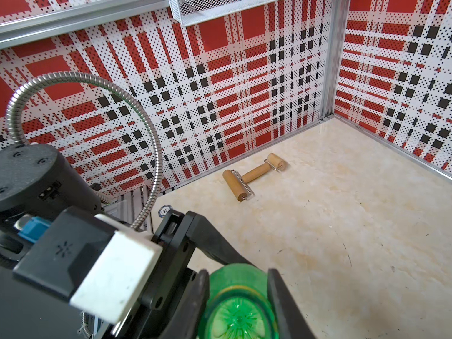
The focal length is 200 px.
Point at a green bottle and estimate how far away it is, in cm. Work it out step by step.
Location: (238, 324)
Endpoints: (206, 307), (271, 307)
Size in pixels = 271 - 206 = 65 px
Real size ≈ 2.5 cm
Depth = focal length · real size / size in pixels = 200 · 2.5 / 65 = 7.7 cm
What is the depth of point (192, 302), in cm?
7.3
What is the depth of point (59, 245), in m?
0.082
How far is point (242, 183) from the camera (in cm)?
57.7
